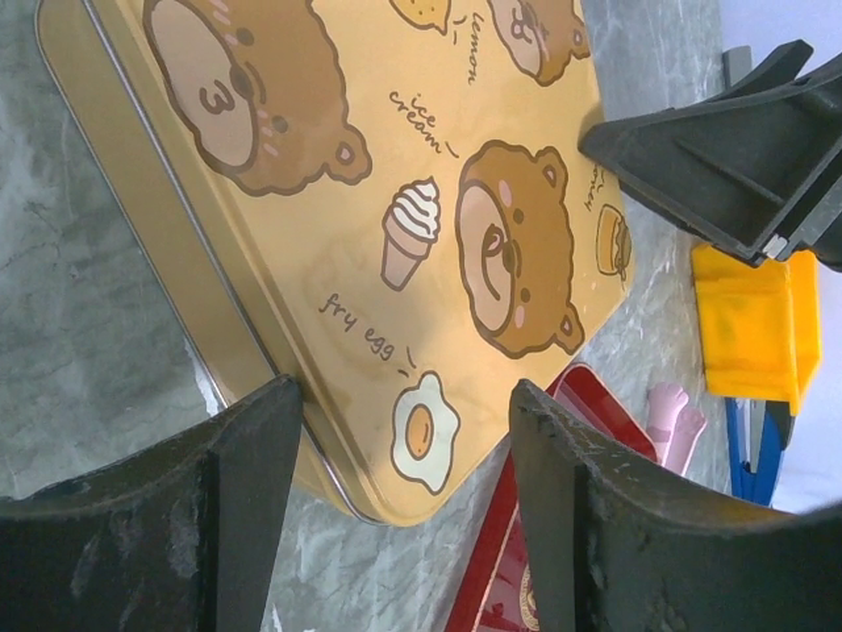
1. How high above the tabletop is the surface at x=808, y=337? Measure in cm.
7.5 centimeters
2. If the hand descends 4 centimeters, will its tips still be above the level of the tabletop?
yep
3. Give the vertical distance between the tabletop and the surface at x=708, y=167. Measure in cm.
11.1 centimeters
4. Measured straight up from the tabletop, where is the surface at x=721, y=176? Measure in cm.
11.4 centimeters
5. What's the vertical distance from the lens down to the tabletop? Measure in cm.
18.9 centimeters
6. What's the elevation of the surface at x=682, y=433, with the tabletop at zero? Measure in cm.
2.4 centimeters
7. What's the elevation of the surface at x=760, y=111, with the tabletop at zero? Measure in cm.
12.8 centimeters
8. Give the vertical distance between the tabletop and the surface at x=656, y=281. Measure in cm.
0.0 centimeters
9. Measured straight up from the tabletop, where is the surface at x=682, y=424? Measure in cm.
2.5 centimeters
